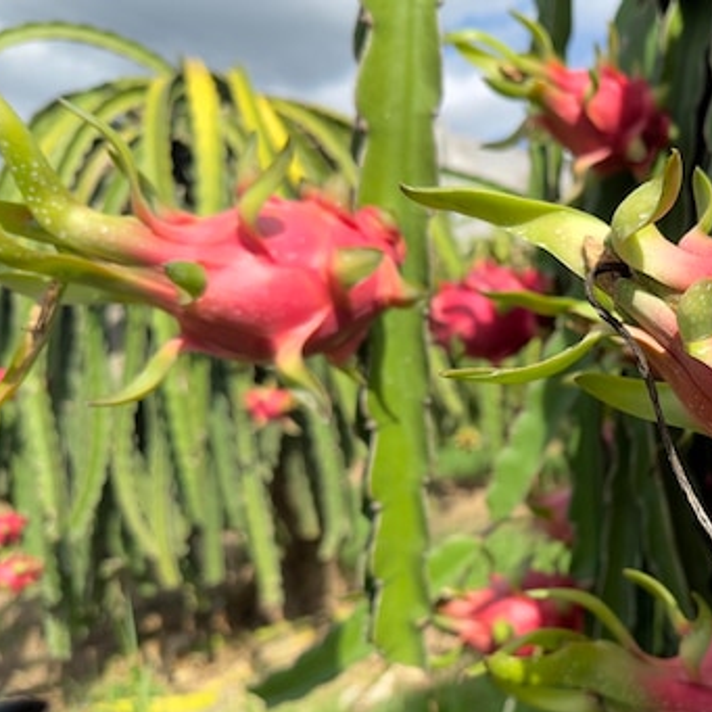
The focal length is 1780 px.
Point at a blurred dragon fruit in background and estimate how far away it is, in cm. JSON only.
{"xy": [577, 103], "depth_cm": 96.1}
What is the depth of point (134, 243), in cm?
74.8
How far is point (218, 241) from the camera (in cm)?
77.2
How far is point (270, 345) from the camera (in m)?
0.784
